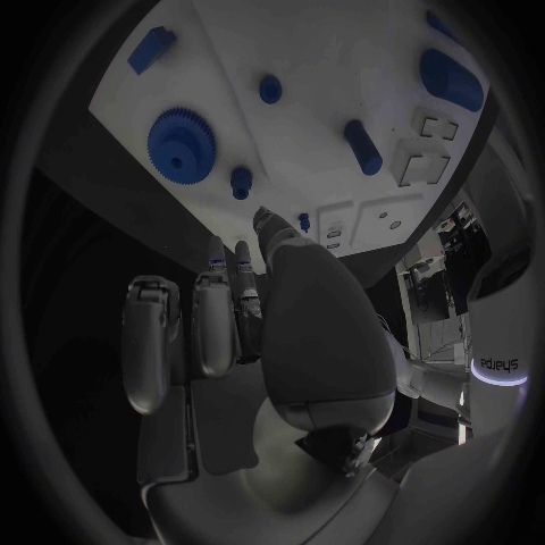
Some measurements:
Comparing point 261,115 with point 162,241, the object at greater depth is point 162,241.
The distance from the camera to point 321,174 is 14.7 cm.
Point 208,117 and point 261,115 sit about 4.4 cm from each other.
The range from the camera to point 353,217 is 20.9 cm.
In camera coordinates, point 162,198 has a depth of 15.5 cm.
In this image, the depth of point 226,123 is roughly 9.9 cm.
